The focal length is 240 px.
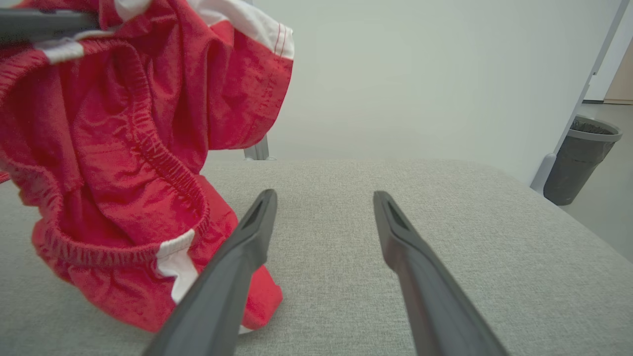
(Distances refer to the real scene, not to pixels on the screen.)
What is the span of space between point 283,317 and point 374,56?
64.7 centimetres

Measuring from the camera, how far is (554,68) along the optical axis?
2.185 ft

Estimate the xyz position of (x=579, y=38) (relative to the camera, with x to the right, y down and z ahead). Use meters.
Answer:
(0.732, -0.386, 0.627)

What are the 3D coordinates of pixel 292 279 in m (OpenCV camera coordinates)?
(-0.021, 0.094, 0.226)

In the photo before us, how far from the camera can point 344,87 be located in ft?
2.223

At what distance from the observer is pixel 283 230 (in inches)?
10.99

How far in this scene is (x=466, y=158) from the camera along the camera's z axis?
792 mm

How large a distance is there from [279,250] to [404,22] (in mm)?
641

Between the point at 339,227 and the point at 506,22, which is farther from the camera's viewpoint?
the point at 506,22

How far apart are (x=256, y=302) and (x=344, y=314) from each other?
0.073 meters

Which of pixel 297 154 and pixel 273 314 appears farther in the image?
pixel 297 154

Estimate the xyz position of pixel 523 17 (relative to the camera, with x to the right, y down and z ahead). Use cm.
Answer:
(54.2, -41.8, 60.2)

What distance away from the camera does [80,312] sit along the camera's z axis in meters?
0.197

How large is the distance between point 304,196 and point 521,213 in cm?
29.2

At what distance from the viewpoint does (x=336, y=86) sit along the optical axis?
0.675m

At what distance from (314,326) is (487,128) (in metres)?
0.821

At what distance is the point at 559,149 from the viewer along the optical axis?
79.3 cm

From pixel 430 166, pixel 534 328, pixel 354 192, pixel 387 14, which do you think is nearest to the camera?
pixel 534 328

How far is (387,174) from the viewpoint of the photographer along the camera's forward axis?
40.0 centimetres

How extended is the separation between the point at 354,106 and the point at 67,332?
690mm

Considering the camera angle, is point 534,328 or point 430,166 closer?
point 534,328

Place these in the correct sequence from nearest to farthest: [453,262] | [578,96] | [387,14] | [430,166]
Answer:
[453,262], [430,166], [387,14], [578,96]

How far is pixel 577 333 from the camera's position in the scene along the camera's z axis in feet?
0.597
